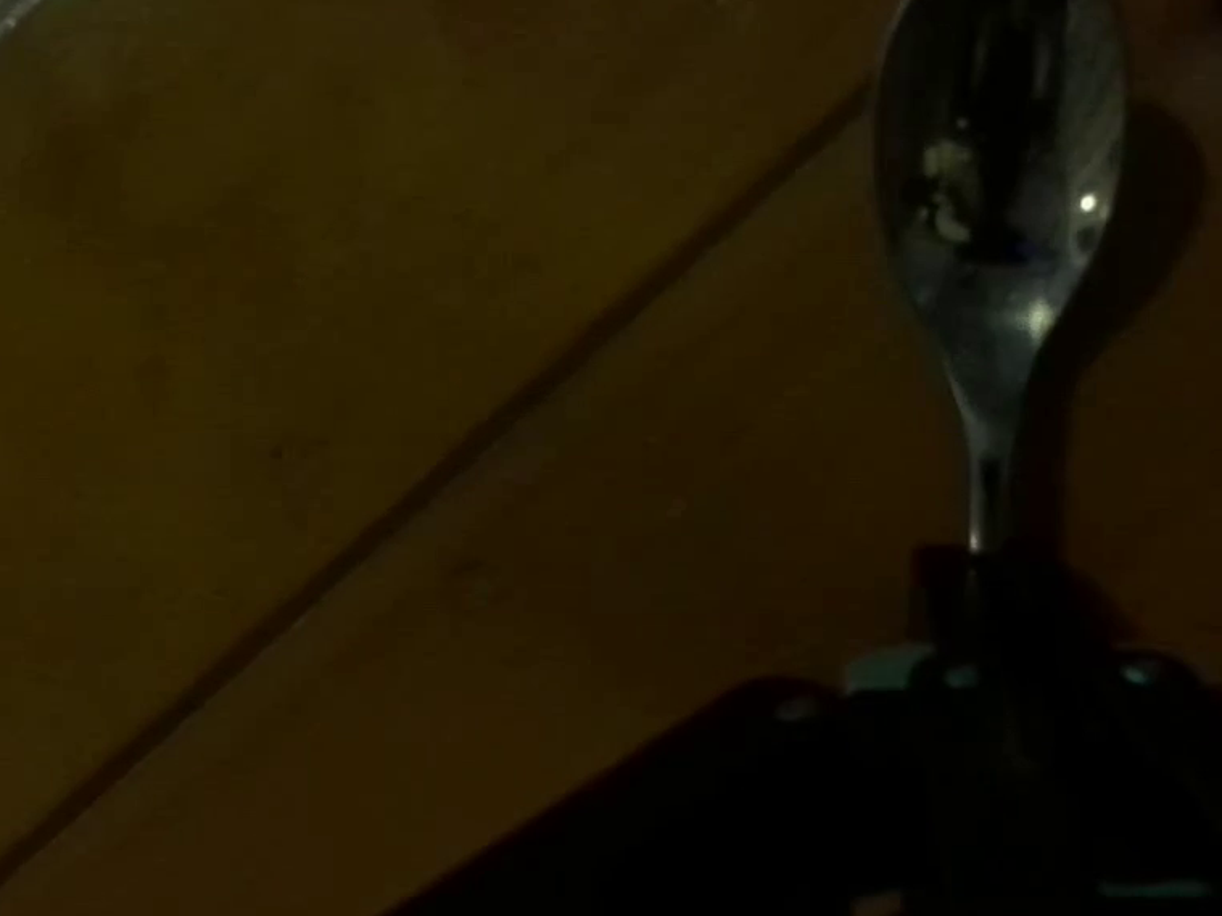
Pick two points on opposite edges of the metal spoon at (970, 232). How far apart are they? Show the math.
Real span ≈ 2.9 cm
Edges: (881, 222), (1099, 247)
Apparent span = √((1099 − 881)² + (247 − 222)²) = 219 px
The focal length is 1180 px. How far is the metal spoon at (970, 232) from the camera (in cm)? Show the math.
Distance from the camera = focal length × real span ÷ apparent span = 1180 × 2.9 ÷ 219 = 15.6 cm
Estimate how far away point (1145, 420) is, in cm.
17.4
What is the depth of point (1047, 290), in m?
0.160
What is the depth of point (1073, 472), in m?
0.174
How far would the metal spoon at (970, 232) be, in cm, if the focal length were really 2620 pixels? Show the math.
Distance from the camera = focal length × real span ÷ apparent span = 2620 × 2.9 ÷ 219 = 34.7 cm
